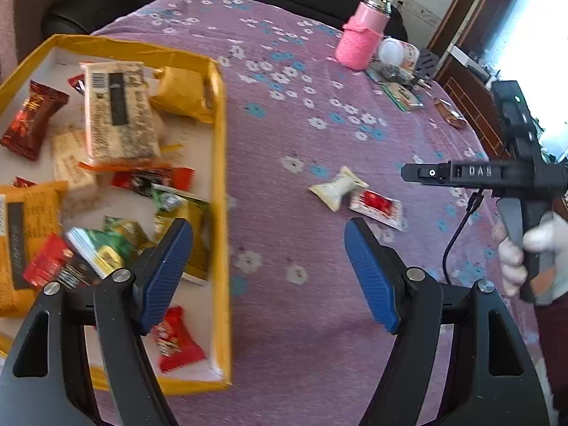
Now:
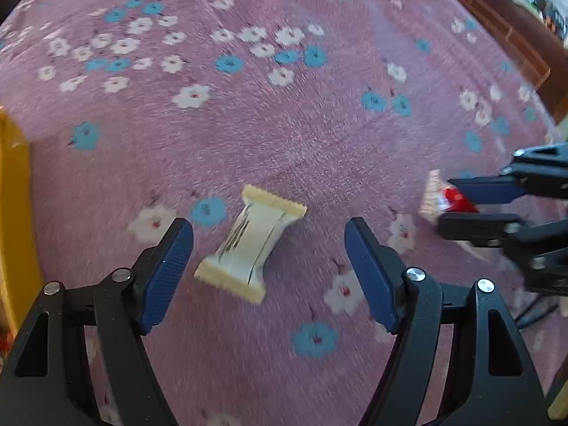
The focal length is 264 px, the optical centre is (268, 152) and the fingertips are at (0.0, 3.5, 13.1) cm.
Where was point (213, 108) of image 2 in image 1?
[327, 133]
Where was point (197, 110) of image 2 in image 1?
[320, 131]
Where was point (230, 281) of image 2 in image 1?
[328, 197]
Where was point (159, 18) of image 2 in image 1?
[301, 73]
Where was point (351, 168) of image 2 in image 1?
[384, 187]
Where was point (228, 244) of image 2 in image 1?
[330, 184]
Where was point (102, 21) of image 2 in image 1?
[269, 55]
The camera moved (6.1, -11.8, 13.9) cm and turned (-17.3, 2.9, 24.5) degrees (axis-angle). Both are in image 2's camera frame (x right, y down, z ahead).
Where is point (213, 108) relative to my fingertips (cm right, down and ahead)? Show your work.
Same point in image 1: (327, 133)
Lens distortion: small
With the camera's turn undone = (327, 133) rotated by (17.3, -2.9, -24.5) degrees = (286, 29)
Disparity in y = 29 - 108 = -79 px
Pixels from centre = 29 - 152 = -123 px
Depth = (focal length × move down - pixels from centre × move ahead) / disparity = (264 × (-11.8) - (-123) × 13.9) / (-79) = (-3115.2 - (-1709.7)) / (-79) = -1405.5 / (-79) = 17.8 cm
Right of the camera = (x - centre x) × depth / focal length = (213 - 268) × 17.8 / 264 = -3.7 cm
Down from the camera = (y - centre y) × depth / focal length = (108 - 152) × 17.8 / 264 = -3.0 cm
Offset = (right, down, depth) - fingertips = (-3.7, -3.0, 17.8) - (0.0, 3.5, 13.1) = (-3.7, -6.5, 4.7) cm
Between the fingers? no
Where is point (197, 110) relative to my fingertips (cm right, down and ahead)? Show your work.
Same point in image 1: (320, 131)
Lens distortion: small
With the camera's turn undone = (320, 131) rotated by (17.3, -2.9, -24.5) degrees = (278, 30)
Disparity in x = 278 - 197 = 81 px
Pixels from centre = 278 - 268 = 10 px
Depth = (focal length × move right - pixels from centre × move ahead) / disparity = (264 × 6.1 - 10 × 13.9) / 81 = (1610.4 - 139) / 81 = 1471.4 / 81 = 18.2 cm
Right of the camera = (x - centre x) × depth / focal length = (197 - 268) × 18.2 / 264 = -4.9 cm
Down from the camera = (y - centre y) × depth / focal length = (110 - 152) × 18.2 / 264 = -2.9 cm
Offset = (right, down, depth) - fingertips = (-4.9, -2.9, 18.2) - (0.0, 3.5, 13.1) = (-4.9, -6.4, 5.1) cm
Between the fingers? no
